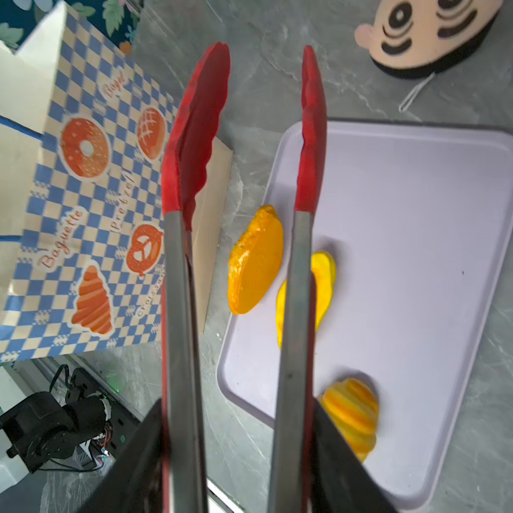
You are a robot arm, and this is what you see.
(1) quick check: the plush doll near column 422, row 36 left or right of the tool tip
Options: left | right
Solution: right
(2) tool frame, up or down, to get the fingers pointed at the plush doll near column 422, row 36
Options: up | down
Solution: up
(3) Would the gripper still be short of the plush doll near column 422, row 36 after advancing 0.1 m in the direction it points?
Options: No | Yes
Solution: Yes
